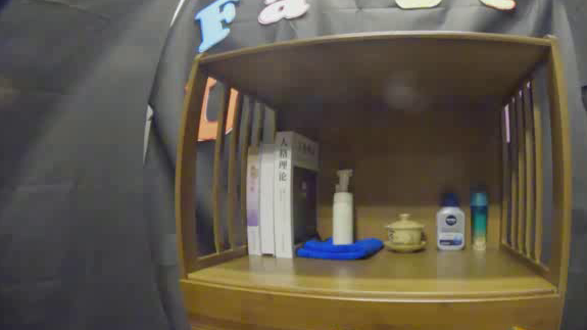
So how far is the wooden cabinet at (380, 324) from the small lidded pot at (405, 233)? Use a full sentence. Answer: Taking depth into account, the wooden cabinet at (380, 324) and the small lidded pot at (405, 233) are 29.7 centimeters apart.
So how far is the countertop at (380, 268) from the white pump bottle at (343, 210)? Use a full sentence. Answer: Taking depth into account, the countertop at (380, 268) and the white pump bottle at (343, 210) are 21.7 centimeters apart.
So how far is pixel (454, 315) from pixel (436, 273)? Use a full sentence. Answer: Taking depth into account, pixel (454, 315) and pixel (436, 273) are 12.7 centimeters apart.
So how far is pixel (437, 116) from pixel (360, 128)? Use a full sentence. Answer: Taking depth into account, pixel (437, 116) and pixel (360, 128) are 17.7 centimeters apart.
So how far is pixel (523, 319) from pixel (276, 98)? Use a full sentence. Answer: Taking depth into account, pixel (523, 319) and pixel (276, 98) are 65.6 centimeters apart.
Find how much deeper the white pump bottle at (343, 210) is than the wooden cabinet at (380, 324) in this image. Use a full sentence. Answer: Seen from the camera, the white pump bottle at (343, 210) lies further off than the wooden cabinet at (380, 324) by about 35.2 centimeters.
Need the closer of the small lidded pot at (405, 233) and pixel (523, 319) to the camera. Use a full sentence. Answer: Looking at the small lidded pot at (405, 233) and pixel (523, 319), the camera sits closer to pixel (523, 319).
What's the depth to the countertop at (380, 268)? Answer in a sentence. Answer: The distance between the camera and the countertop at (380, 268) comes out to 49.5 centimeters.
